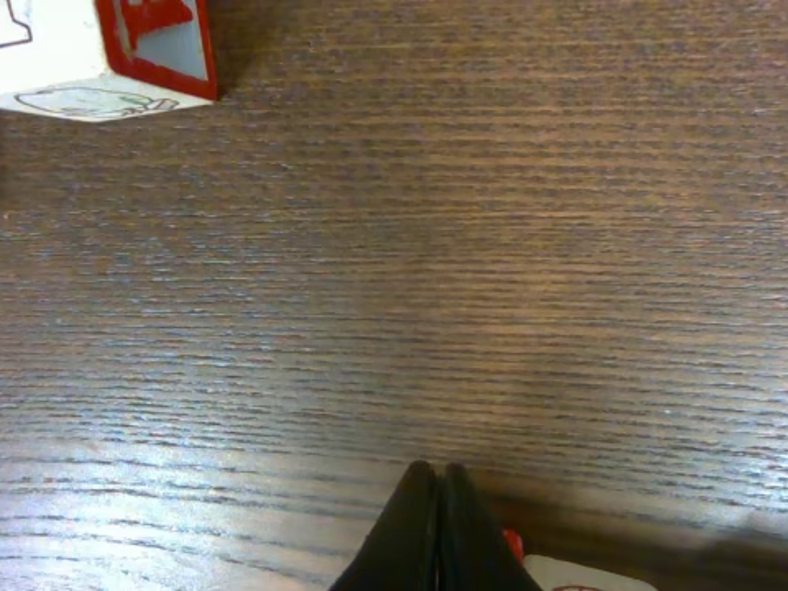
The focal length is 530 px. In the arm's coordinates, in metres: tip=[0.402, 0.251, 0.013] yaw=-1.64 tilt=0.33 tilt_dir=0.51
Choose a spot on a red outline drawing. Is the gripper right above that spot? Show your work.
Red outline drawing: pixel (15, 25)
Spot straight below the gripper: (451, 441)
Error right in the image: about -0.067 m
Error up in the image: about 0.078 m
Image right, in the arm's axes = (cos(yaw), sin(yaw)) = (cos(-1.64), sin(-1.64)) = (-0.069, -0.998)
Image up, in the arm's axes = (-sin(yaw), cos(yaw)) = (0.998, -0.069)
Move = error right * image right + error up * image up = -0.067 * (-0.069, -0.998) + 0.078 * (0.998, -0.069) = (0.082, 0.061) m
Target = tip + move = (0.402, 0.251) + (0.082, 0.061) = (0.484, 0.312) m
Length of the move = sqrt(0.082^2 + 0.061^2) = 0.102 m
Lined up (within 0.02 m)? 0.102 >= 0.02, so no
